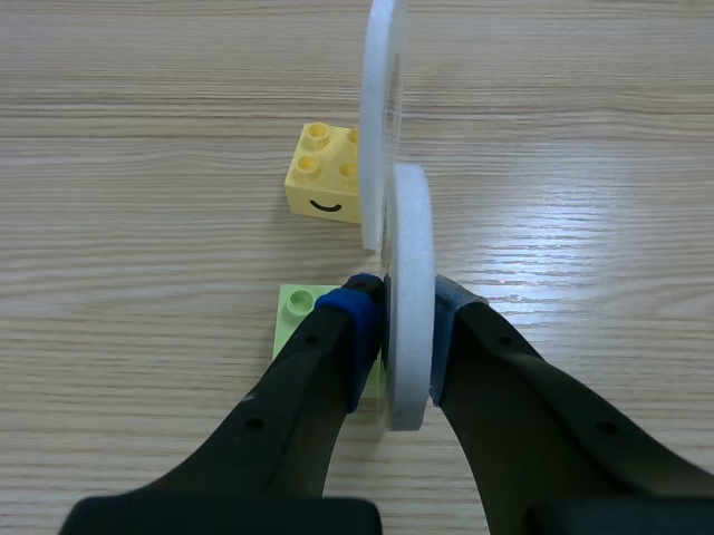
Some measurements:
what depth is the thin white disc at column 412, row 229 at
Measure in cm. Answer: 11.5
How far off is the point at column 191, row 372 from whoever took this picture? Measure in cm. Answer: 16.1
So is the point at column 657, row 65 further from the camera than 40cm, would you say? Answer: no
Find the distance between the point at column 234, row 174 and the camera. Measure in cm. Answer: 19.7
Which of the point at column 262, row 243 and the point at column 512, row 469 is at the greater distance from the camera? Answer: point at column 262, row 243
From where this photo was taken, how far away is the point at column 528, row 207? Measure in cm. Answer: 18.6
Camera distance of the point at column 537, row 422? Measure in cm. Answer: 9.1
